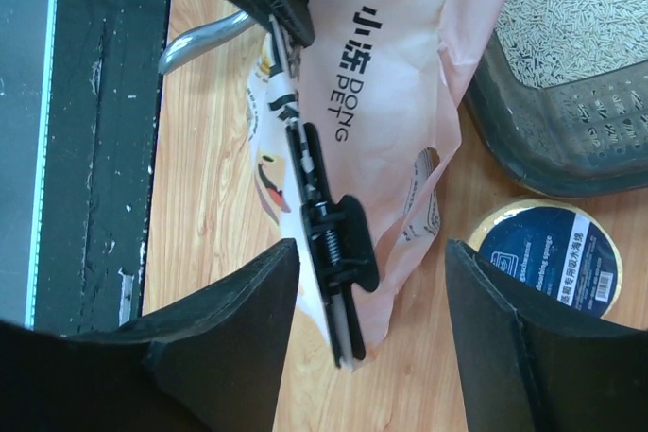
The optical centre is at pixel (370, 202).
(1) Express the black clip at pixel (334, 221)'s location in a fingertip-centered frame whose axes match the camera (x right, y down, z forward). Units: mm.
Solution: [-8, -11, 10]
